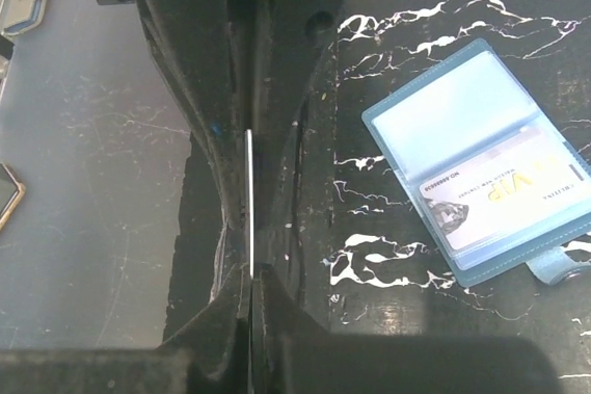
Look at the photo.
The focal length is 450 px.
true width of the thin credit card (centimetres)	6.1
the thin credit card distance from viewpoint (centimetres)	29.5
